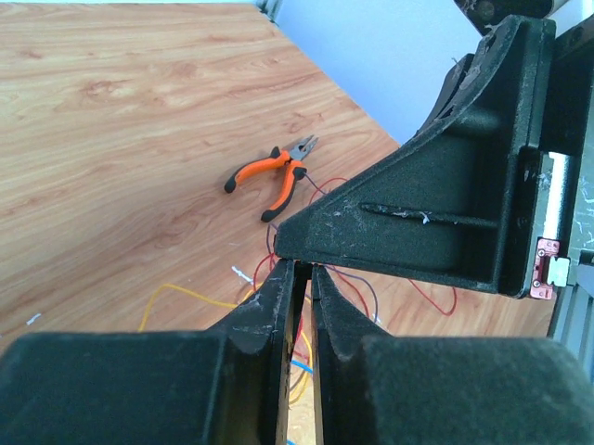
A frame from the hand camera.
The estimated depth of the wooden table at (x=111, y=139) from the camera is 35.4 centimeters.
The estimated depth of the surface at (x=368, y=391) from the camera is 3.4 centimeters.
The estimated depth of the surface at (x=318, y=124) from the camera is 52.2 centimeters.
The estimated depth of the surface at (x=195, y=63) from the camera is 48.2 centimeters.
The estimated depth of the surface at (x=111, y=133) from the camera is 35.8 centimeters.
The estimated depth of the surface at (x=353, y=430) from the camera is 4.5 centimeters.
